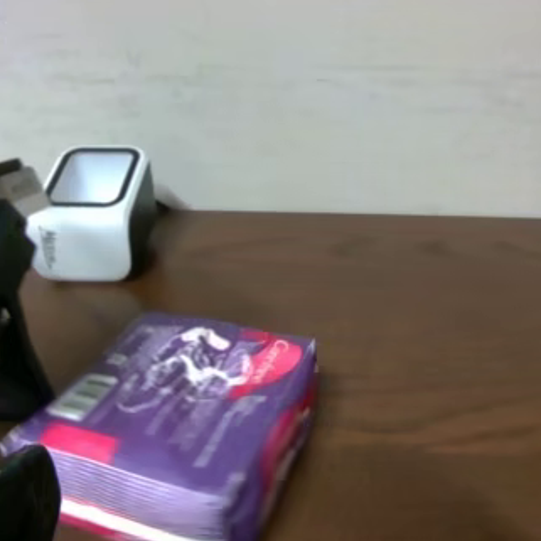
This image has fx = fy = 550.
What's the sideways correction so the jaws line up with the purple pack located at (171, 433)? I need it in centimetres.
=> left 6.9
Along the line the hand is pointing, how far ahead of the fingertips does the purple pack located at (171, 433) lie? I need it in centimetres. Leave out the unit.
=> 12.1
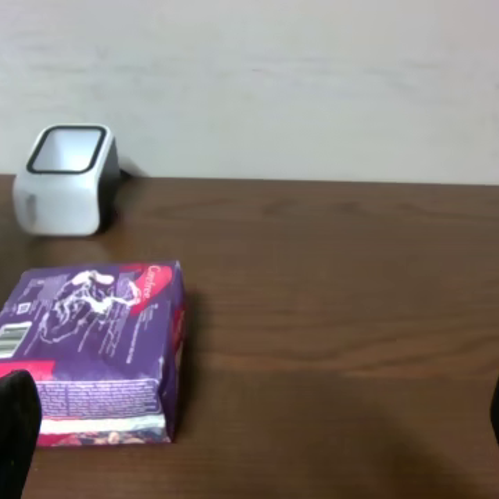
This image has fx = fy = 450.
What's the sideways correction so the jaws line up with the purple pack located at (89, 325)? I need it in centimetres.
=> left 10.2
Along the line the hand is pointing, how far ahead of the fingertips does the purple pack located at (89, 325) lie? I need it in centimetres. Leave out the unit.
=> 15.0
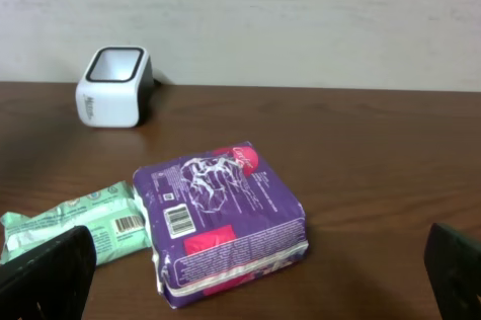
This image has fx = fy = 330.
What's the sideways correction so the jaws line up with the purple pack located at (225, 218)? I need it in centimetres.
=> left 2.3
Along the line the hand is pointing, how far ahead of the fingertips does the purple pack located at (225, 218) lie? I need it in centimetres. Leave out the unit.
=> 12.2
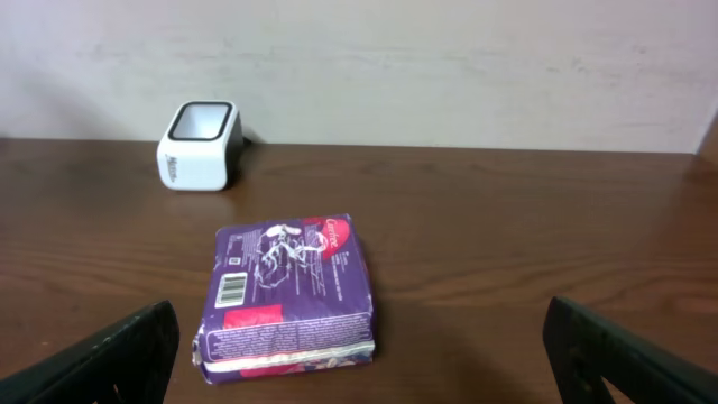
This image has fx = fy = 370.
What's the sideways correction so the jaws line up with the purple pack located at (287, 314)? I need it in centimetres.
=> left 4.3
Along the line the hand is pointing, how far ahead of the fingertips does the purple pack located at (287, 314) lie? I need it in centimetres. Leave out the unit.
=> 10.3
